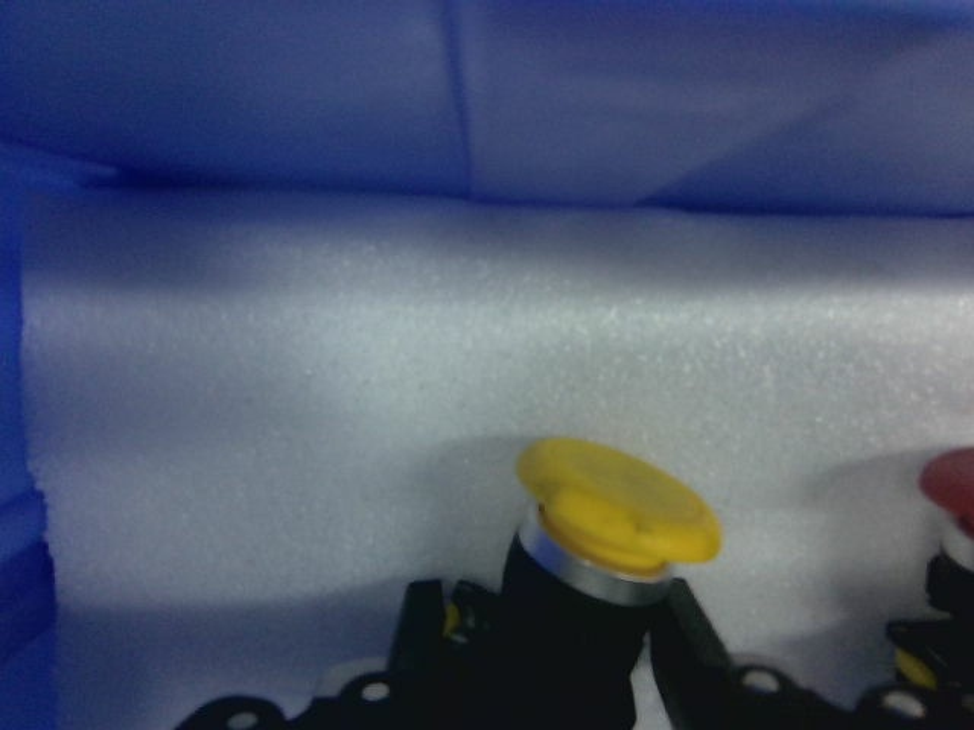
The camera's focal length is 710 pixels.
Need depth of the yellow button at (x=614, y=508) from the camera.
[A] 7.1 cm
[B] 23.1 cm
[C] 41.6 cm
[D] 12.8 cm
D
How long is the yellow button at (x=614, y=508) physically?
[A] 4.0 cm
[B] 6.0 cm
A
